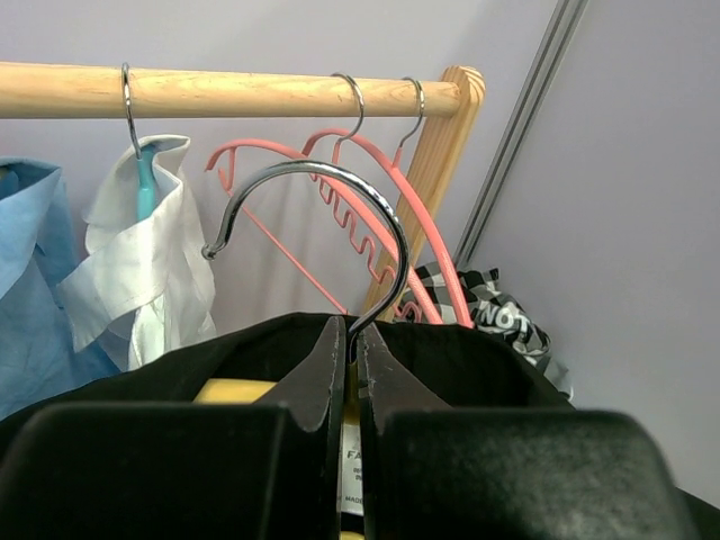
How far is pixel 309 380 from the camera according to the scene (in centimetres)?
9.0

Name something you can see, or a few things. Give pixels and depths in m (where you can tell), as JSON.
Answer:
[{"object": "wooden rail", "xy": [225, 91], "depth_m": 0.282}, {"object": "yellow hanger", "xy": [230, 393]}, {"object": "wavy pink hangers", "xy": [371, 214]}]

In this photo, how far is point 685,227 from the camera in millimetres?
600

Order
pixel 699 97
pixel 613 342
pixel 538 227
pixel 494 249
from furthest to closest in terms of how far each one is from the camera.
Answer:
pixel 494 249, pixel 538 227, pixel 613 342, pixel 699 97

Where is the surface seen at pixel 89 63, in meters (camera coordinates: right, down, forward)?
(-0.281, -0.217, 0.447)

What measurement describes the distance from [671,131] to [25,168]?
0.736 metres

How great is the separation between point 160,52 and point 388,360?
1.639 feet

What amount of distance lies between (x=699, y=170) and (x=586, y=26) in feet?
0.925

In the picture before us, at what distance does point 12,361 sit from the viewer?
299 millimetres

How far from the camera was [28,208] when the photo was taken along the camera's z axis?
26.8 cm

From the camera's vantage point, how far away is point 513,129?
0.794m

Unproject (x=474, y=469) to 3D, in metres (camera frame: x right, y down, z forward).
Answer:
(0.008, 0.014, 0.032)

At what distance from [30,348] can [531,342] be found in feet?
2.375

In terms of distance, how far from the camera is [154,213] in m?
0.279

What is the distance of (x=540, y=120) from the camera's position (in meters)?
0.768

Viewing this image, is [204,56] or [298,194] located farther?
[298,194]

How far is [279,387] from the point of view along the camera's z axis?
8.6 centimetres

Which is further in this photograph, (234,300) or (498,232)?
(498,232)
